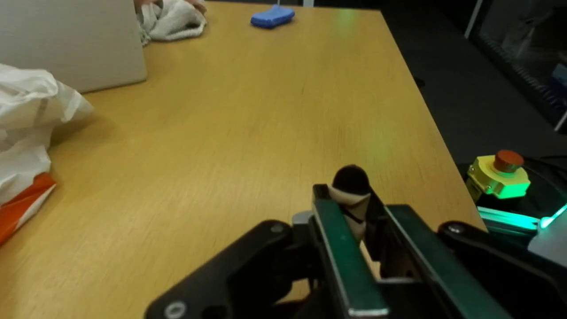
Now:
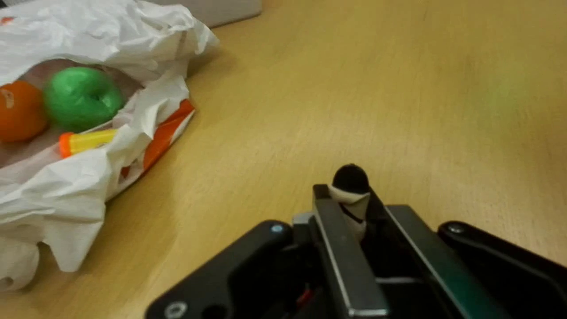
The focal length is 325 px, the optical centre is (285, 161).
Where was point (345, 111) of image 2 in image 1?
[230, 179]
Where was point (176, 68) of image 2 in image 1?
[35, 136]
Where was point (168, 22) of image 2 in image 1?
[26, 88]
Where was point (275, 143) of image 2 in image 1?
[152, 219]
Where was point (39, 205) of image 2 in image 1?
out of view
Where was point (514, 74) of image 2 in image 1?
[376, 142]
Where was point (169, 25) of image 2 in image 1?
[27, 91]
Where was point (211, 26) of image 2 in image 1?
[84, 91]
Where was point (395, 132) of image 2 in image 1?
[278, 199]
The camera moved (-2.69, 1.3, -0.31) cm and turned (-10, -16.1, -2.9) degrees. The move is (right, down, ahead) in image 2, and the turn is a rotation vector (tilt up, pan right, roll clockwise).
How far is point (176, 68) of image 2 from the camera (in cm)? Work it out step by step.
In image 1: (35, 136)
Lens distortion: small
With the camera's turn undone = (35, 136) rotated by (10, 16.1, 2.9) degrees = (155, 76)
Shift in x = 155 − 176 = -21 px
Pixels from centre = 155 − 285 = -130 px
Depth = (focal length × move right − pixels from centre × move ahead) / shift = (325 × (-2.69) − (-130) × (-0.31)) / (-21) = (-874.25 − 40.3) / (-21) = -914.55 / (-21) = 43.5 cm
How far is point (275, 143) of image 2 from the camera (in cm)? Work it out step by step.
In image 1: (152, 219)
Lens distortion: small
With the camera's turn undone = (152, 219) rotated by (10, 16.1, 2.9) degrees = (250, 155)
Shift in x = 250 − 275 = -25 px
Pixels from centre = 250 − 285 = -35 px
Depth = (focal length × move right − pixels from centre × move ahead) / shift = (325 × (-2.69) − (-35) × (-0.31)) / (-25) = (-874.25 − 10.85) / (-25) = -885.1 / (-25) = 35.4 cm
